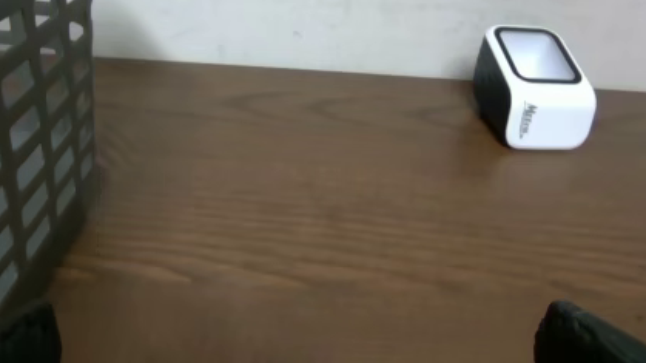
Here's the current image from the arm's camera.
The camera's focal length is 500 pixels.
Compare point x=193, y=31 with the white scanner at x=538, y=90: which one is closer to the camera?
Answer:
the white scanner at x=538, y=90
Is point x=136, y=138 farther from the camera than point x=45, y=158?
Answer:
yes
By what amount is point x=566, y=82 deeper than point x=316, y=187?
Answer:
roughly 2.7 inches
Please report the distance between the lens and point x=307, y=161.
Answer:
roughly 17.4 inches
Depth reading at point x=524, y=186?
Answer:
roughly 17.6 inches
